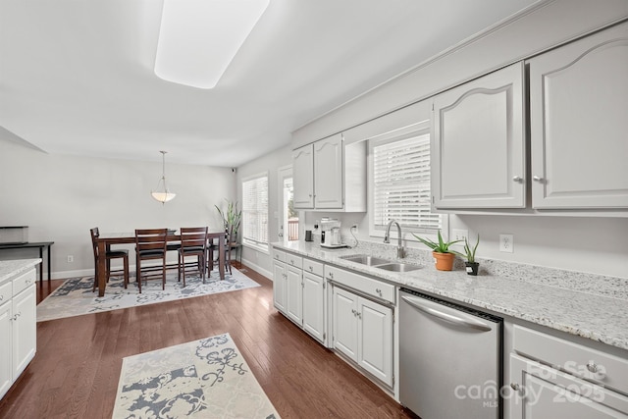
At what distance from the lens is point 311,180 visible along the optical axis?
3.46m

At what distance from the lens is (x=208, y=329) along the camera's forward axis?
3.19 m

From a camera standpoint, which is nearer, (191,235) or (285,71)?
(285,71)

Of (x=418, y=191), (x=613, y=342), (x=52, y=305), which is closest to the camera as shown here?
(x=613, y=342)

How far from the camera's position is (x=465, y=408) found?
58.5 inches

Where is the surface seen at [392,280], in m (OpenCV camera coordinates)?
(0.52, 0.47, 1.92)

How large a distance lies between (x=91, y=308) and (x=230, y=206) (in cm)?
356

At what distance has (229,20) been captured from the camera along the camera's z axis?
5.30ft

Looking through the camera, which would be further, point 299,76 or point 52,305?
point 52,305

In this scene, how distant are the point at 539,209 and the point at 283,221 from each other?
391 centimetres

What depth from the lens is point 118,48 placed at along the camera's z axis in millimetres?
1949

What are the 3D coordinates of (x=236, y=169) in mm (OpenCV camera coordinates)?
(-1905, -995, 7176)

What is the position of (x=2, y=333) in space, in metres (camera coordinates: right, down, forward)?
(-2.09, 0.83, 1.95)

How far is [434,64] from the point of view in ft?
6.79

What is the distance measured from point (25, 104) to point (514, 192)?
14.2 feet

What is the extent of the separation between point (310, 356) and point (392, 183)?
1.75 m

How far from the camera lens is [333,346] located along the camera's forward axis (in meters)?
2.55

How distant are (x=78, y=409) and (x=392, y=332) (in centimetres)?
215

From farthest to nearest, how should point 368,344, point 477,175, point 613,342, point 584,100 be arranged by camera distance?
point 368,344, point 477,175, point 584,100, point 613,342

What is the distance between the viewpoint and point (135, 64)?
84.8 inches

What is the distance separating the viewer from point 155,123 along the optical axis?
3596mm

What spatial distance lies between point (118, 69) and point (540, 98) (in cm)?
280

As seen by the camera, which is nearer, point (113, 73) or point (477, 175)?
point (477, 175)
